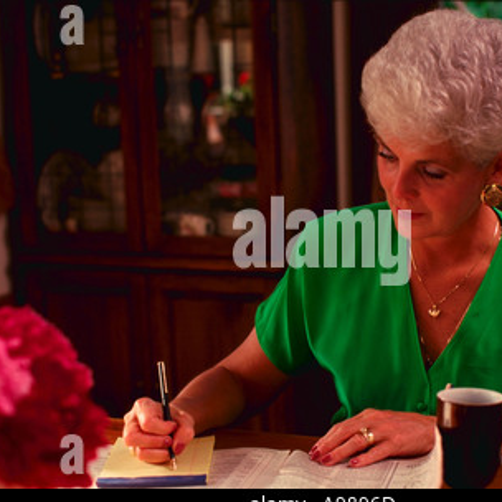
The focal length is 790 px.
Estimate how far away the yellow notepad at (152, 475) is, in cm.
91.1
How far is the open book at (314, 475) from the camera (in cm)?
91.5
